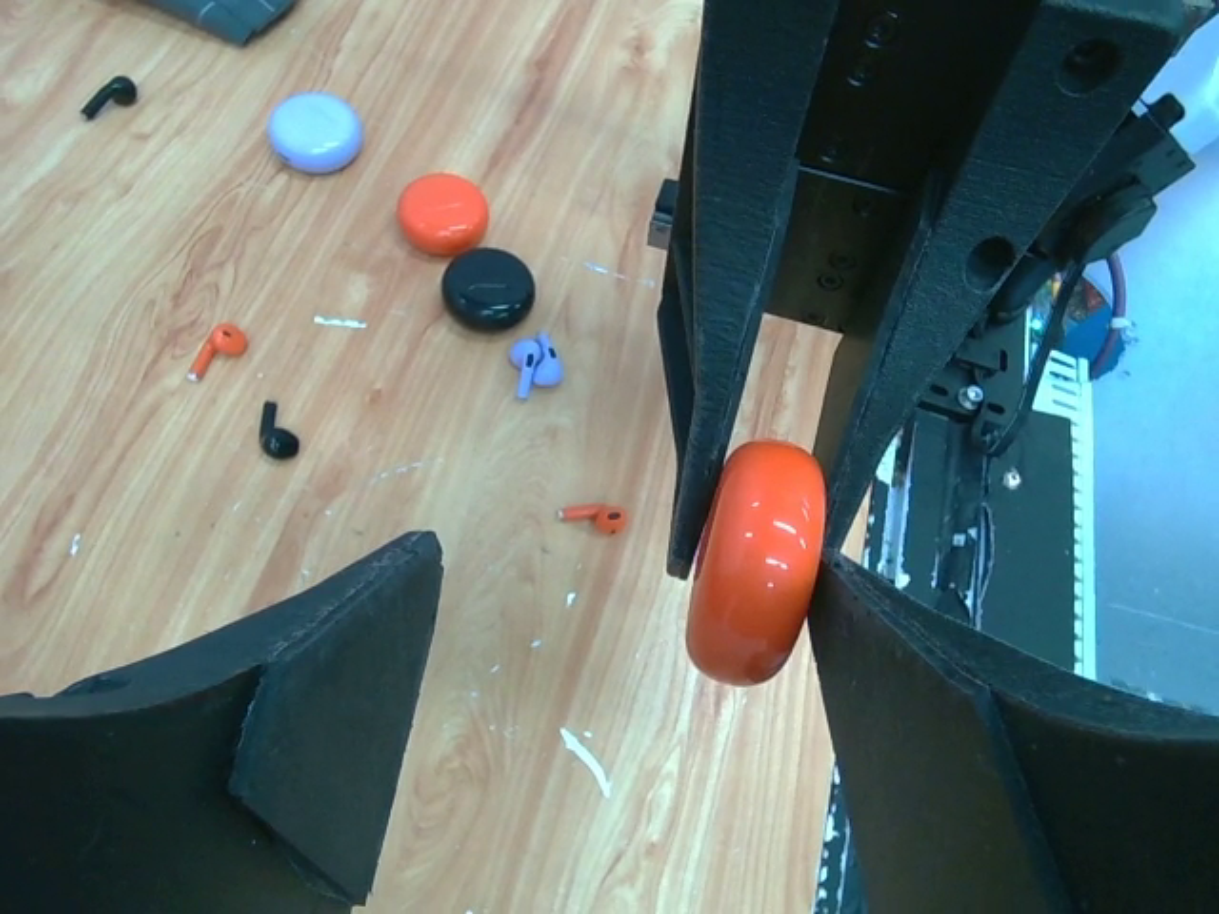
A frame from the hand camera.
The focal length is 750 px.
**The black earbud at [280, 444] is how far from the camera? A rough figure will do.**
about 14 inches

